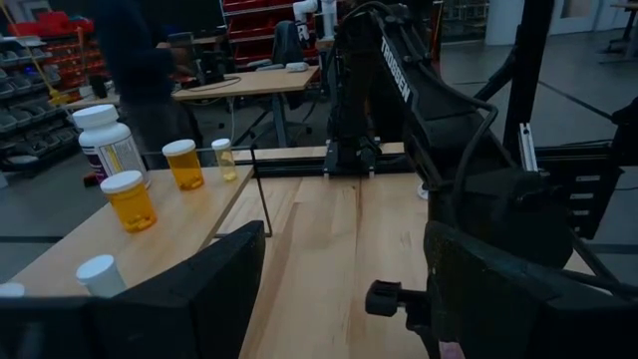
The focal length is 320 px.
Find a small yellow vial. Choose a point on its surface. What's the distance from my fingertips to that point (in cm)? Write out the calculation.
Where the fingertips would meet: pixel (350, 239), depth ≈ 11.0 cm
Small yellow vial: pixel (180, 154), depth ≈ 46.2 cm
Ahead = object depth - fingertip depth = 46.2 - 11.0 = 35.2 cm
Right of the fingertips ≈ -21.1 cm
Down from the fingertips ≈ -6.0 cm
Total distance = √(ahead² + right² + down²) = √(35.2² + (-21.1)² + (-6.0)²) = 41.5 cm
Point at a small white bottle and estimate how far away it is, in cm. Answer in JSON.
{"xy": [107, 143], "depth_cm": 44.1}
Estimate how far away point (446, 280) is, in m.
0.094
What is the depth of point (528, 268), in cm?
7.1
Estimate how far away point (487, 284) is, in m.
0.075
